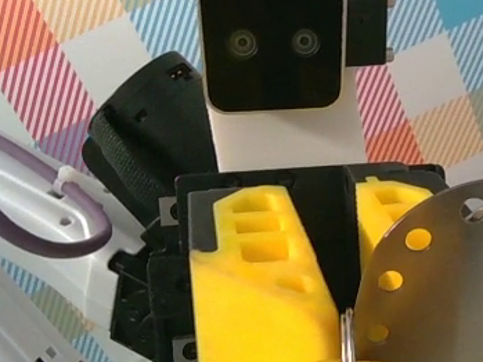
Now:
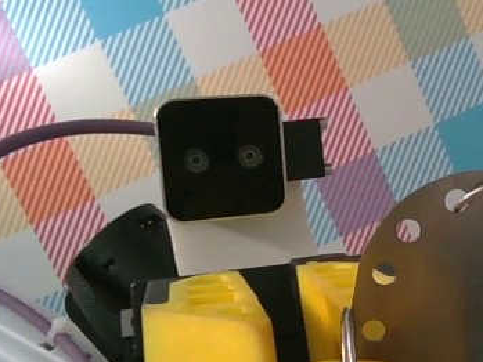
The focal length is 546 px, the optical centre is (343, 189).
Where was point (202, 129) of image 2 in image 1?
moved
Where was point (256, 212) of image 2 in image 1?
moved
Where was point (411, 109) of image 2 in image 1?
out of view
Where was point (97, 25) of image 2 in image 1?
out of view
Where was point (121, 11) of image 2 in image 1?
out of view
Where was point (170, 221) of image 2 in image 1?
moved
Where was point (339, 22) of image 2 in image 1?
out of view
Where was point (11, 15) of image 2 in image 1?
out of view
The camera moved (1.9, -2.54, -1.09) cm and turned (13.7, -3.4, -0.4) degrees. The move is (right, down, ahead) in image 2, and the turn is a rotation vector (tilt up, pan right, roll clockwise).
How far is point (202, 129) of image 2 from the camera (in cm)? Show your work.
In image 1: it moved, so can't triangulate
Depth by eye: about 18.6 cm
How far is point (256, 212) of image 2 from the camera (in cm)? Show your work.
In image 1: it moved, so can't triangulate
Depth by eye: about 19.3 cm
